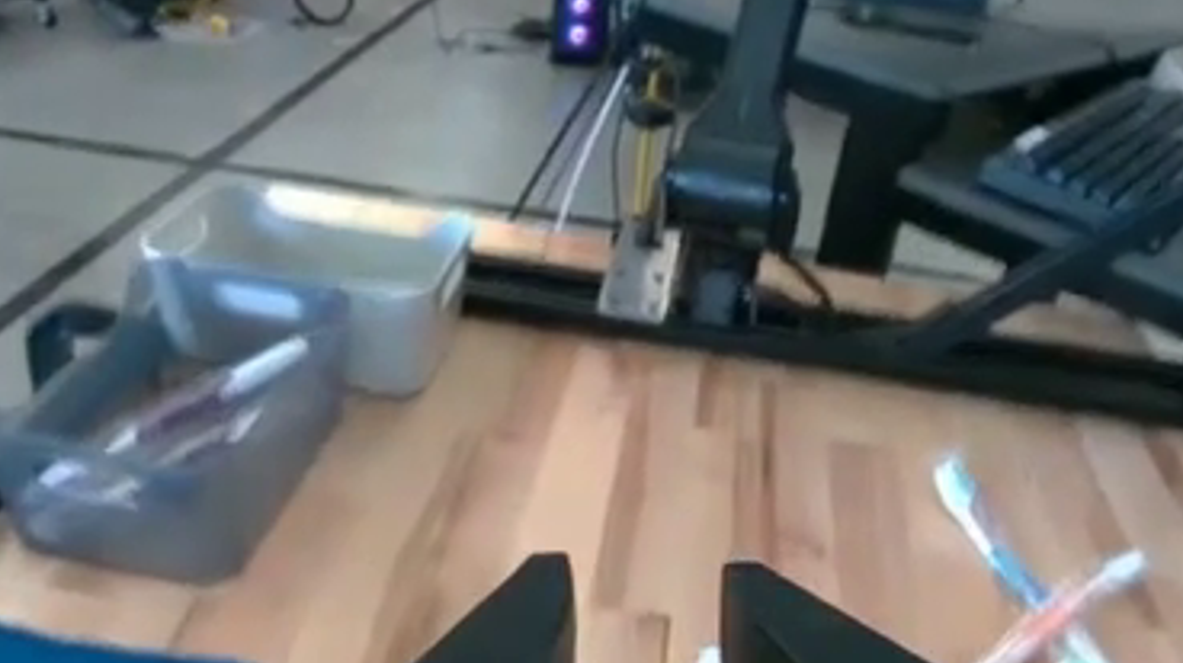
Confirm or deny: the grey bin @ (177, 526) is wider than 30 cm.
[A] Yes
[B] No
B
